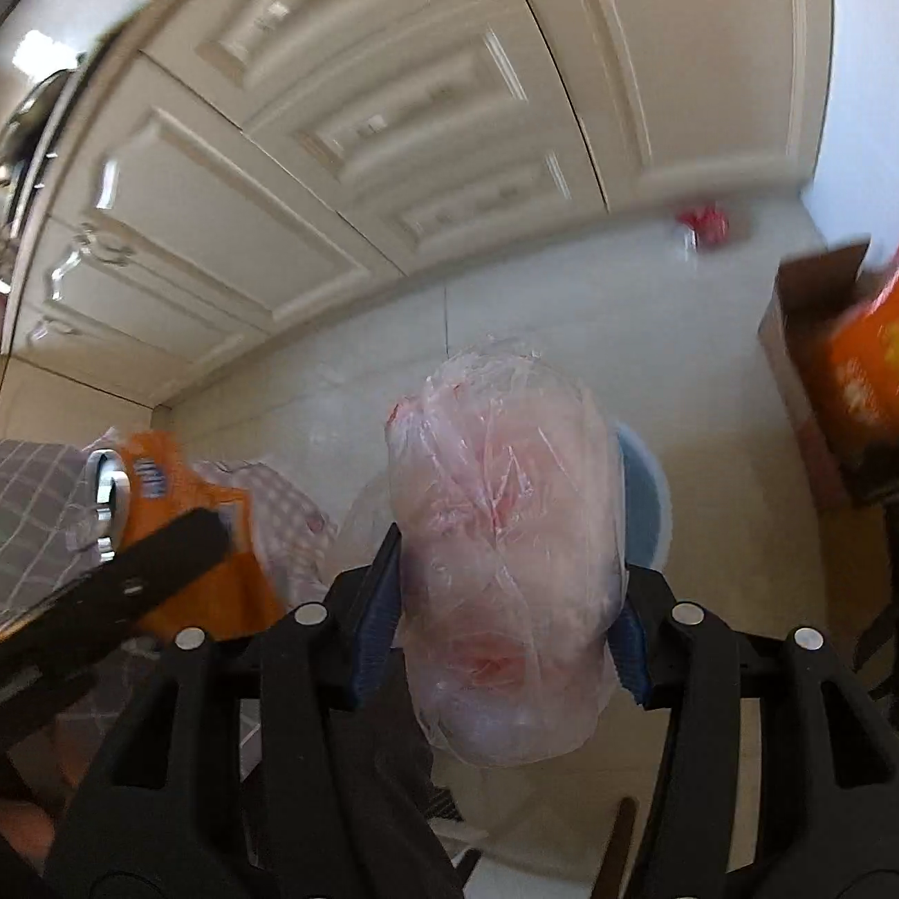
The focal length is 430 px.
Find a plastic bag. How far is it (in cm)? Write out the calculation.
Pixel: (506, 478)
Edge pixels: (402, 563), (623, 549)
Span in pixels = sqrt((623 - 402)^2 + (563 - 549)^2) = 221 px
True span: about 5.1 cm
Distance from the camera = focal length * true span / span in pixels = 430 * 5.1 / 221 = 9.9 cm
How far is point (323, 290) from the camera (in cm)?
81.6
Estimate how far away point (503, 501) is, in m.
0.092
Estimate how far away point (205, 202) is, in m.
0.503
